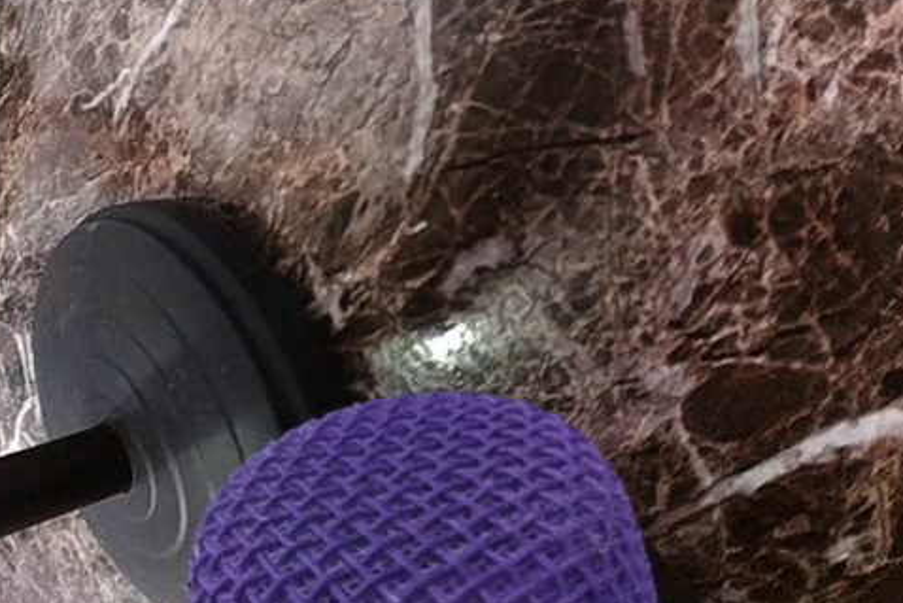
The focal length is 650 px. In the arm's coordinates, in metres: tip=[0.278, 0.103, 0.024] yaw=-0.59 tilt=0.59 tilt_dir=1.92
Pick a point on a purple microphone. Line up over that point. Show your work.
Purple microphone: pixel (448, 535)
Spot straight below the gripper: (490, 518)
Error right in the image ≈ 0.015 m (measured in the arm's xy plane; from this camera angle, the point appears left of the landing spot)
Error up in the image ≈ 0.024 m (measured in the arm's xy plane; from this camera angle, the point appears below the landing spot)
Image right, in the arm's axes = (cos(yaw), sin(yaw)) = (cos(-0.59), sin(-0.59)) = (0.831, -0.556)
Image up, in the arm's axes = (-sin(yaw), cos(yaw)) = (0.556, 0.831)
Move = error right × image right + error up × image up = 0.015 × (0.831, -0.556) + 0.024 × (0.556, 0.831) = (0.026, 0.012) m
Target = tip + move = (0.278, 0.103) + (0.026, 0.012) = (0.304, 0.115) m
Distance to move = √(0.026² + 0.012²) = 0.029 m
Lined up before moving (within 0.02 m)? 0.029 ≥ 0.02, so no
